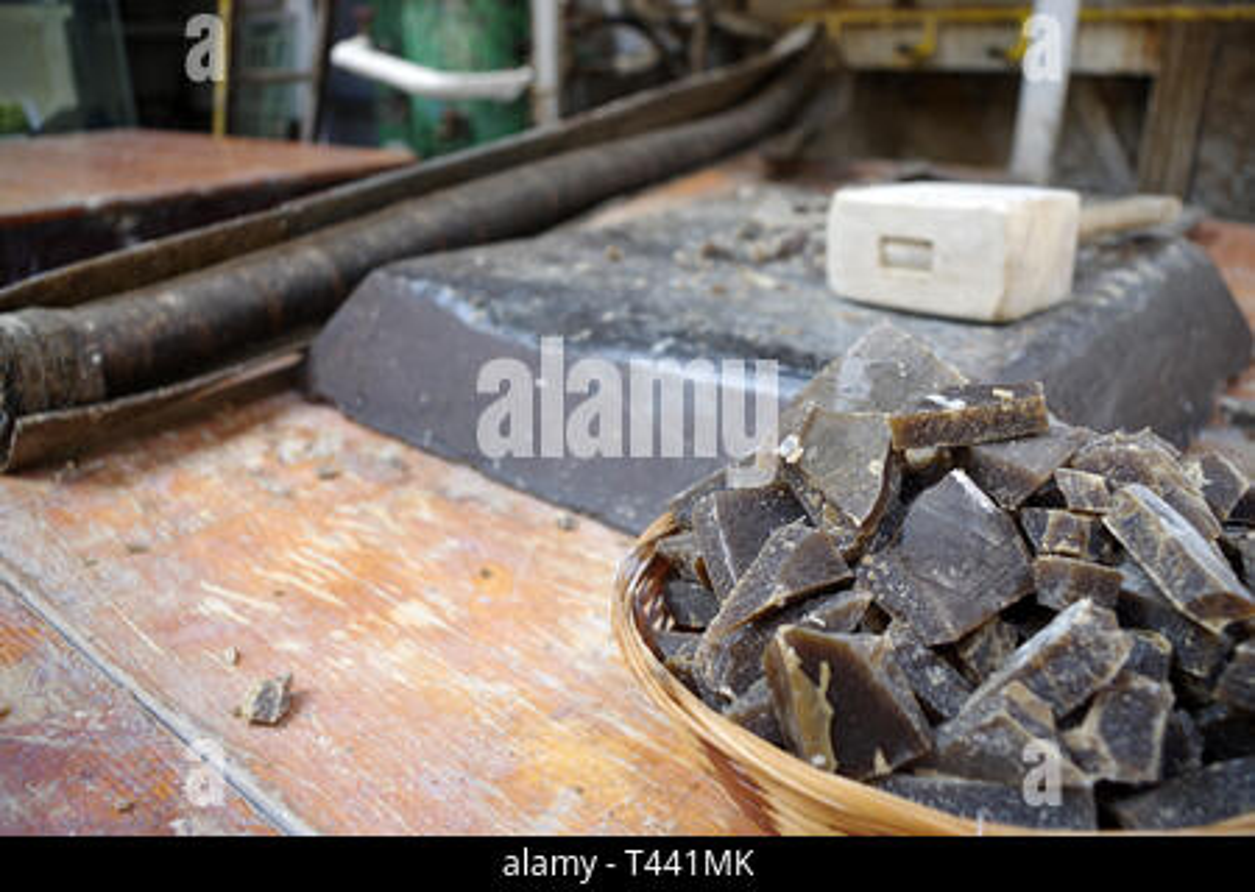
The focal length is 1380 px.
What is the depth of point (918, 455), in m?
0.573
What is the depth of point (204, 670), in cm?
62.5
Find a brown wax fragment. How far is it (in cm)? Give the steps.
Position in the image: (997, 801)
Edge pixels: (877, 784), (1097, 818)
Span in the image = sqrt((1097 - 877)**2 + (818 - 784)**2) = 223 px
Actual span ~ 7.5 cm
Distance = focal length * actual span / span in the image = 1380 * 7.5 / 223 = 46.4 cm
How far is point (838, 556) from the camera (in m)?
0.527
